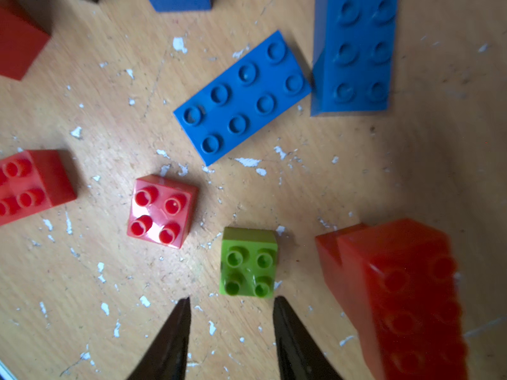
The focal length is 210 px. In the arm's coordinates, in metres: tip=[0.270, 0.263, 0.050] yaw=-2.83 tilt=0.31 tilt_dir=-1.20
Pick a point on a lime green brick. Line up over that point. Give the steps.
Lime green brick: at (248, 255)
Where the gripper would land: (227, 277)
Gap right in the picture ≈ 0.011 m
Gap up in the picture ≈ 0.012 m
Picture right, in the arm's axes = (cos(yaw), sin(yaw)) = (cos(-2.83), sin(-2.83)) = (-0.952, -0.307)
Picture up, in the arm's axes = (-sin(yaw), cos(yaw)) = (0.307, -0.952)
Move = gap right × picture right + gap up × picture up = 0.011 × (-0.952, -0.307) + 0.012 × (0.307, -0.952) = (-0.007, -0.015) m
New position = tip + move = (0.270, 0.263) + (-0.007, -0.015) = (0.263, 0.248) m
Distance to move = √((-0.007)² + (-0.015)²) = 0.017 m
Lined up before moving (within 0.02 m)? 0.017 < 0.02, so yes
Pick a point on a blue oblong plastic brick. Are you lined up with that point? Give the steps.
Blue oblong plastic brick: at (263, 85)
Where the gripper would land: (227, 277)
Gap right in the picture ≈ 0.017 m
Gap up in the picture ≈ 0.095 m
Picture right, in the arm's axes = (cos(yaw), sin(yaw)) = (cos(-2.83), sin(-2.83)) = (-0.952, -0.307)
Picture up, in the arm's axes = (-sin(yaw), cos(yaw)) = (0.307, -0.952)
Move = gap right × picture right + gap up × picture up = 0.017 × (-0.952, -0.307) + 0.095 × (0.307, -0.952) = (0.013, -0.096) m
New position = tip + move = (0.270, 0.263) + (0.013, -0.096) = (0.283, 0.167) m
Distance to move = √(0.013² + (-0.096)²) = 0.097 m
Lined up (within 0.02 m)? 0.097 ≥ 0.02, so no
